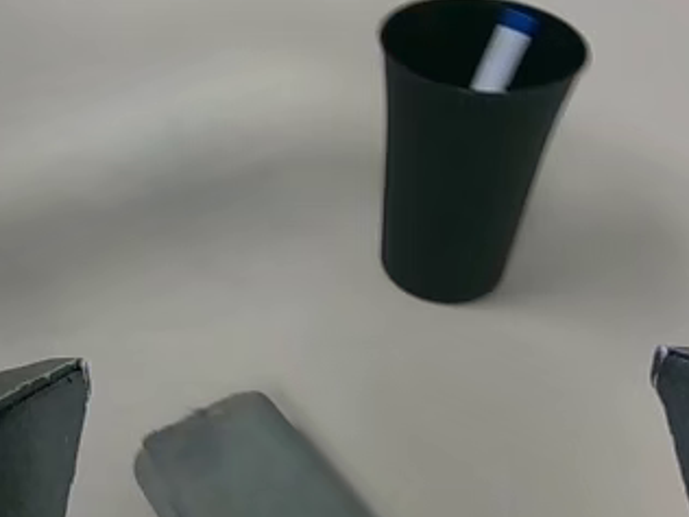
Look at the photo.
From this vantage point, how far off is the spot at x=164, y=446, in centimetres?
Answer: 29.6 cm
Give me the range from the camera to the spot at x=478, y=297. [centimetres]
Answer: 37.9 cm
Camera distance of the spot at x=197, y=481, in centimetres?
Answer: 28.7 cm
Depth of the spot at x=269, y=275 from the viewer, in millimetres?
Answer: 377 mm
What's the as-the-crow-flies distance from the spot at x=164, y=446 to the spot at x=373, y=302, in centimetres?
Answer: 11.7 cm
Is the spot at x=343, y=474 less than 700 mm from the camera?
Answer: yes
